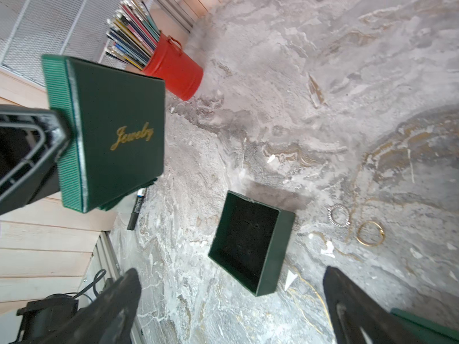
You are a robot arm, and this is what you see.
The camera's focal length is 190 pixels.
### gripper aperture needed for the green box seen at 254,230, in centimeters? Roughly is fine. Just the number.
9

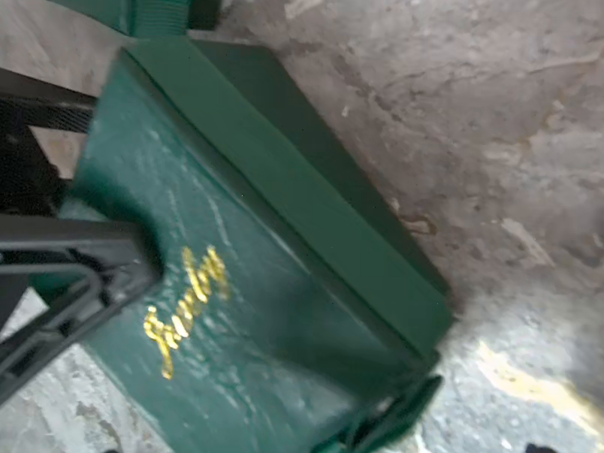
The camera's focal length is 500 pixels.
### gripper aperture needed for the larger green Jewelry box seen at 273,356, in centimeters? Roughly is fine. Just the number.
10

